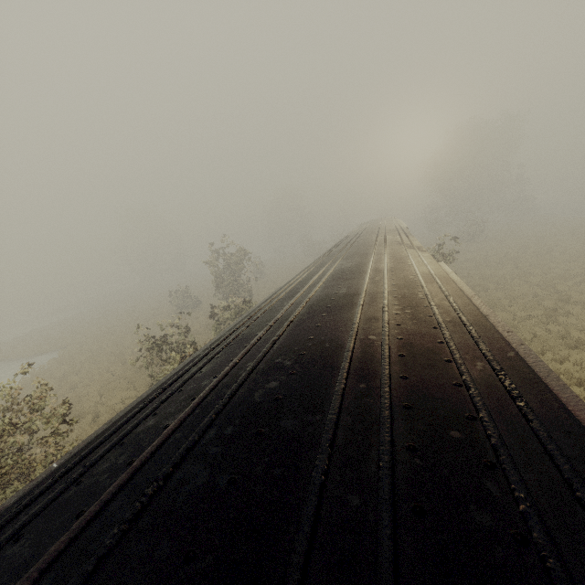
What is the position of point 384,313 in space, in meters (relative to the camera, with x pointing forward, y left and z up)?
(3.27, -1.03, -0.24)

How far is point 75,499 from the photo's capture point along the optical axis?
5.55 feet

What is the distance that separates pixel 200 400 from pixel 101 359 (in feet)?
75.8

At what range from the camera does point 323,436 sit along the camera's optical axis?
1.59 metres

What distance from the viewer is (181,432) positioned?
1988 mm

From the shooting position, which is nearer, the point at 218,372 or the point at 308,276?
the point at 218,372

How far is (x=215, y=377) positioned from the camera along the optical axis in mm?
2750

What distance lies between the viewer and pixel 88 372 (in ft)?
67.1

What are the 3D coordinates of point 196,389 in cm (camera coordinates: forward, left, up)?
(263, 86, -88)

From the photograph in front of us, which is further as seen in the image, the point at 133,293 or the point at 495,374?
the point at 133,293

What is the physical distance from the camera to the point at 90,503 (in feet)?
5.28

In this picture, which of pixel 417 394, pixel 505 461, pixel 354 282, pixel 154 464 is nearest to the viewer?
pixel 505 461

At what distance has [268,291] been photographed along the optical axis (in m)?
31.8

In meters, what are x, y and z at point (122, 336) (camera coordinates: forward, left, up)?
(27.73, 16.08, -4.20)

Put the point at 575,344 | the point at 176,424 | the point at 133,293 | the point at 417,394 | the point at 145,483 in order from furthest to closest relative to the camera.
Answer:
the point at 133,293 → the point at 575,344 → the point at 176,424 → the point at 417,394 → the point at 145,483

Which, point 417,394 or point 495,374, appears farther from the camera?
point 495,374
